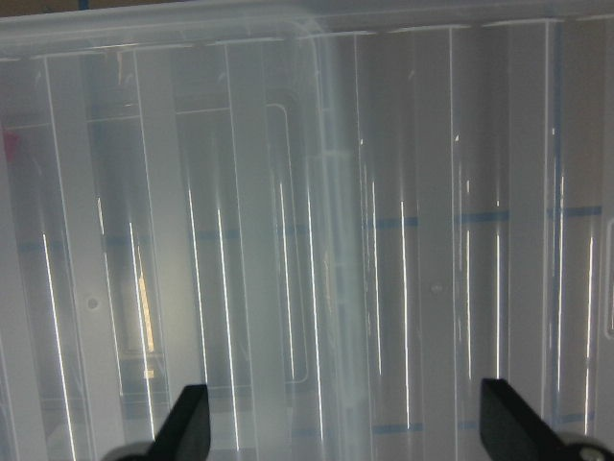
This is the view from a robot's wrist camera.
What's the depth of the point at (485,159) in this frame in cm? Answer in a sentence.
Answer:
The point at (485,159) sits about 47.7 cm away.
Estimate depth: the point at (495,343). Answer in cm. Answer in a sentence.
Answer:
The point at (495,343) sits about 50.3 cm away.
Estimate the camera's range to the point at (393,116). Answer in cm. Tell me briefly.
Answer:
Roughly 47.2 cm.
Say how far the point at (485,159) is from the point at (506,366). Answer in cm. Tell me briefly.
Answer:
Around 23.4 cm.
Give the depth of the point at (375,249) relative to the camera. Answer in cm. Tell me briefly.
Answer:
Roughly 49.1 cm from the viewpoint.
